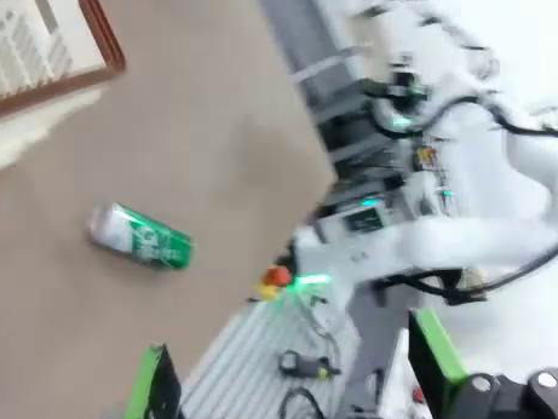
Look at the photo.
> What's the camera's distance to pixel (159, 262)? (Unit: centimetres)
Close to 54.2 cm.
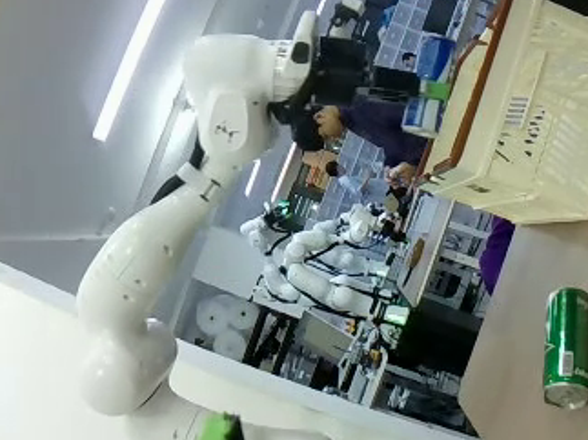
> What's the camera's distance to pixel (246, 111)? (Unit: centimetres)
Close to 84.4 cm.
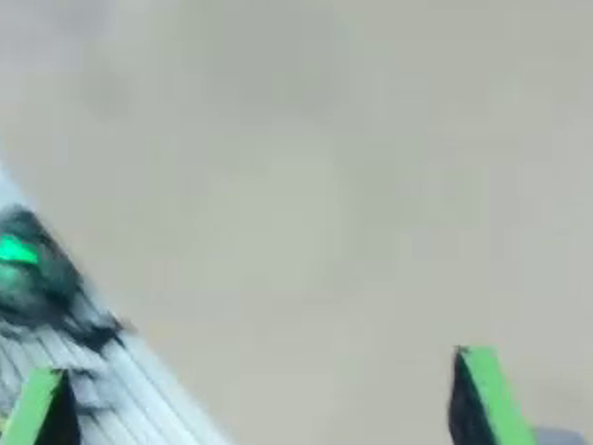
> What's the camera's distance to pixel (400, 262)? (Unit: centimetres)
Close to 39.5 cm.
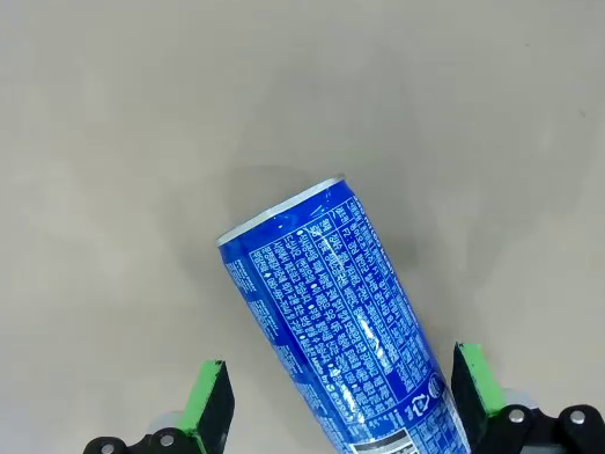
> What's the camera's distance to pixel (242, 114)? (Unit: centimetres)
Close to 15.3 cm.
